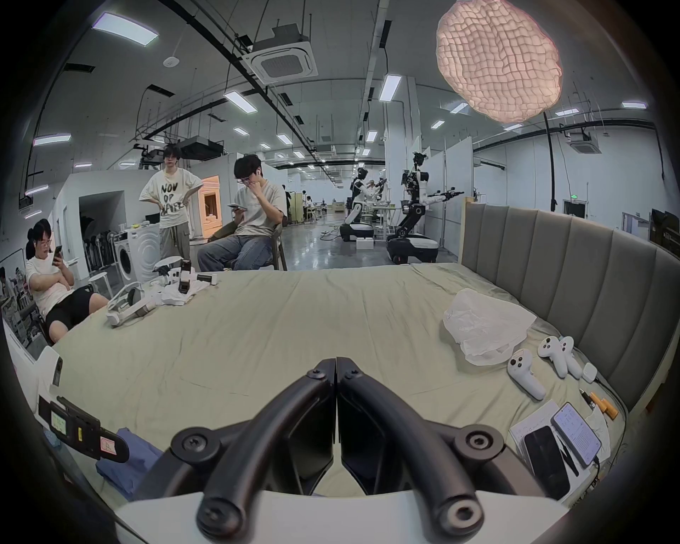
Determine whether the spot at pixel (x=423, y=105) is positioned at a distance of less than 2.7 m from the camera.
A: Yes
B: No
B: No
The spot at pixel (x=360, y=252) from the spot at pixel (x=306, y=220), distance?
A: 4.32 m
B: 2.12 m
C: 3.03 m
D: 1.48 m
A: 4.32 m
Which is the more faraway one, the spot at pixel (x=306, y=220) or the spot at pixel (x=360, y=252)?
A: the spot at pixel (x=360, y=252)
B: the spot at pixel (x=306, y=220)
B: the spot at pixel (x=306, y=220)
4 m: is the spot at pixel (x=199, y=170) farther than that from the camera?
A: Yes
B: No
A: Yes
